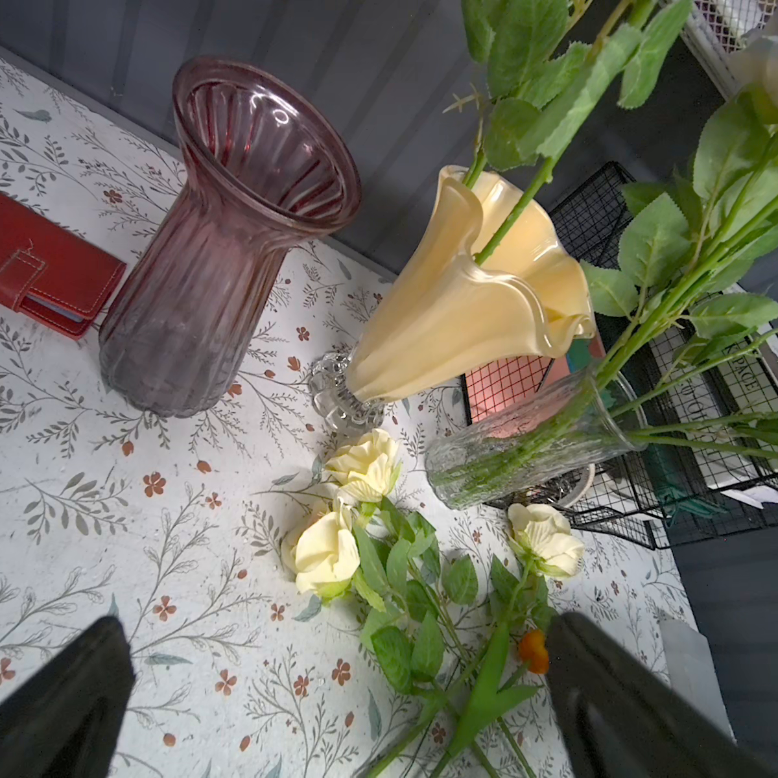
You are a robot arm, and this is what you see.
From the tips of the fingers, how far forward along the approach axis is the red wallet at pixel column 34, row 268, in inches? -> 9.9 inches
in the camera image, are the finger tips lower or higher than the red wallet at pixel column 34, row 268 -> lower
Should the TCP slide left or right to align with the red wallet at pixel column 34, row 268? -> left
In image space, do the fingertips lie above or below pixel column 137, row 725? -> above
